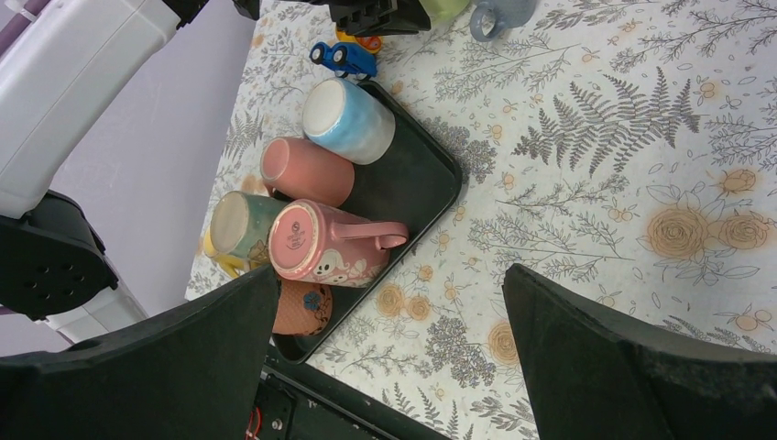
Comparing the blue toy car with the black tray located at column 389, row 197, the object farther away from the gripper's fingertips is the blue toy car.
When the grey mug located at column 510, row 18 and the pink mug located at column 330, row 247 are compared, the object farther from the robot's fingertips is the grey mug.
